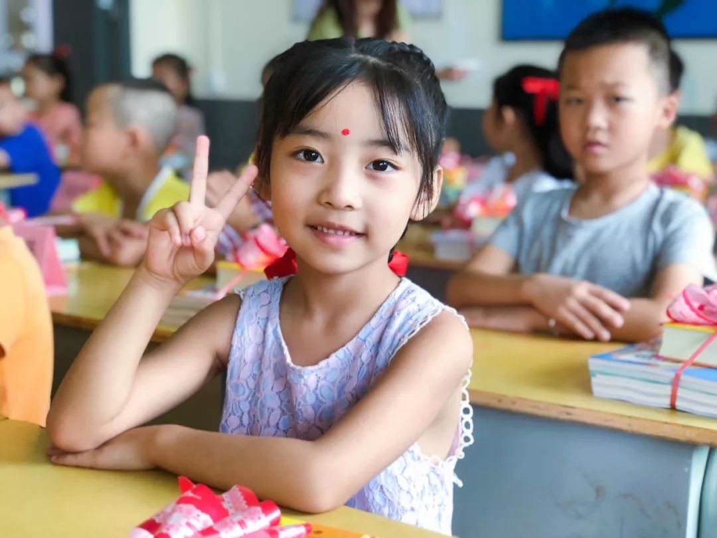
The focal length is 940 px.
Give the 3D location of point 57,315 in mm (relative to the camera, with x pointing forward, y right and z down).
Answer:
(2041, -652, 100)

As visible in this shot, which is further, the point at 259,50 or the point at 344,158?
the point at 259,50

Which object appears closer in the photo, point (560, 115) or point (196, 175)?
point (196, 175)

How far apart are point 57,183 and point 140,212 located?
7.67 ft

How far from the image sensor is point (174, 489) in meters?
1.04

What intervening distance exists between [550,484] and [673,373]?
277 mm

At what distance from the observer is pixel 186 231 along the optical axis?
45.0 inches

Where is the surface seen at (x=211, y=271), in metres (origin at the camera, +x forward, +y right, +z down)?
(2.48, -0.39, 0.01)

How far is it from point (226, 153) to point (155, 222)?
6.83 meters

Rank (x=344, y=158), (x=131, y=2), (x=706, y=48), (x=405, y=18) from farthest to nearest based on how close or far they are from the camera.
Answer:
1. (x=131, y=2)
2. (x=706, y=48)
3. (x=405, y=18)
4. (x=344, y=158)

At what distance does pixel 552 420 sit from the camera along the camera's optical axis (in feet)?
4.90

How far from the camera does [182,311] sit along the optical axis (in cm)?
202

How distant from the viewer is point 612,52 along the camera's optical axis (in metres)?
2.06

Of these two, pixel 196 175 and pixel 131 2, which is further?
pixel 131 2

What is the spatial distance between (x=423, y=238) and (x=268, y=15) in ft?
15.1

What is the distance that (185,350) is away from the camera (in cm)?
126

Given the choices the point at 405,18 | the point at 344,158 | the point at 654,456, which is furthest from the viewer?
the point at 405,18

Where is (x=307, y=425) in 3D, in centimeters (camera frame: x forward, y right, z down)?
(125, -7, 21)

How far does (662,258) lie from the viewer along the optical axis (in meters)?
2.00

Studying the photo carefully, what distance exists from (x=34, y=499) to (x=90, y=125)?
2.27 m

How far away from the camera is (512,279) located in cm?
204

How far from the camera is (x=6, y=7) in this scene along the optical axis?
25.9ft

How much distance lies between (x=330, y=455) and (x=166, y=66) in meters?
5.44
